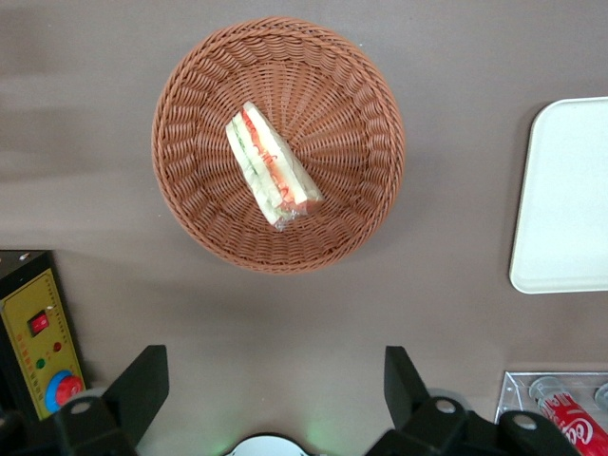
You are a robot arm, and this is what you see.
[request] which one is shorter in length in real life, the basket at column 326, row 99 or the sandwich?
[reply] sandwich
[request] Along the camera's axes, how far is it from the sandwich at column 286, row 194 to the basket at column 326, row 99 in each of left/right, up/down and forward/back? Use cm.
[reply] right: 4.4, up: 11.9 and forward: 6.5
